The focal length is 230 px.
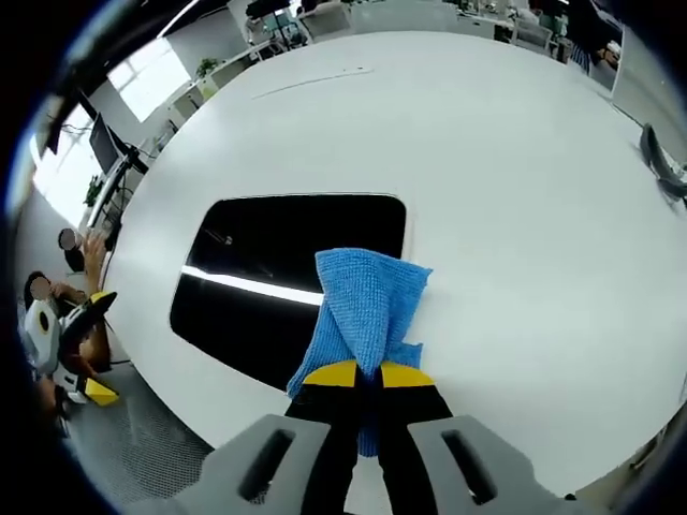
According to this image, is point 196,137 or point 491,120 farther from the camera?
point 196,137

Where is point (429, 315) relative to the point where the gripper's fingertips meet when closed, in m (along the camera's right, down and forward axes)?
(0.037, -0.019, 0.012)

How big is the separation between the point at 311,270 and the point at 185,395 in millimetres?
190

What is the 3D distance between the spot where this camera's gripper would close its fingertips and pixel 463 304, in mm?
67

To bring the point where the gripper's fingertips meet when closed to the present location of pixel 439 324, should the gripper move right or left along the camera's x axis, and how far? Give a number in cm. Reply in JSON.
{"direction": "right", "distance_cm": 4.3}

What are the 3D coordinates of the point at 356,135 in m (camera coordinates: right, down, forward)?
(0.002, -0.141, 0.228)

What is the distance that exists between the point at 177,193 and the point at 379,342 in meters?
0.401

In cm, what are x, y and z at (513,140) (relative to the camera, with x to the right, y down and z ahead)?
(18.4, -14.0, 18.8)

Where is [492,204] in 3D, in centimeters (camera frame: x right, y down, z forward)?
(11.5, -4.7, 16.1)

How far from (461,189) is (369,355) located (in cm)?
15.3

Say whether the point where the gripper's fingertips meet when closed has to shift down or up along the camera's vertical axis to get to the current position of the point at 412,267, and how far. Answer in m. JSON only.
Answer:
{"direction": "up", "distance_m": 0.051}

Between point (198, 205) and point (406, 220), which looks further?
point (198, 205)

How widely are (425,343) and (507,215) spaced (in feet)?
0.406

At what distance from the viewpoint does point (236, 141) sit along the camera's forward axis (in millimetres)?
301

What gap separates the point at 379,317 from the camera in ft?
0.349

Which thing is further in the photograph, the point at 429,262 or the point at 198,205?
the point at 198,205

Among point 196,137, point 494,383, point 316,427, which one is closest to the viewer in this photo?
point 316,427

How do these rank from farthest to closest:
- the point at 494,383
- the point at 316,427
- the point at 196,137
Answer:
the point at 196,137 → the point at 494,383 → the point at 316,427

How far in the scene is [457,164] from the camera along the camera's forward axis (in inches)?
7.26

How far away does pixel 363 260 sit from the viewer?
120mm

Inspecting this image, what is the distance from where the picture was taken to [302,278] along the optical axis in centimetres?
16.3

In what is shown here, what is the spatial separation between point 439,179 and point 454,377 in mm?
158

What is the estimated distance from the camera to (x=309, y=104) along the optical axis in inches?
11.60

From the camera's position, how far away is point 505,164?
0.575ft

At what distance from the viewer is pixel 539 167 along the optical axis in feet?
0.547

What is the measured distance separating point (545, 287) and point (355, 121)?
0.874ft

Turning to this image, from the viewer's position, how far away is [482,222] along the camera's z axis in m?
0.157
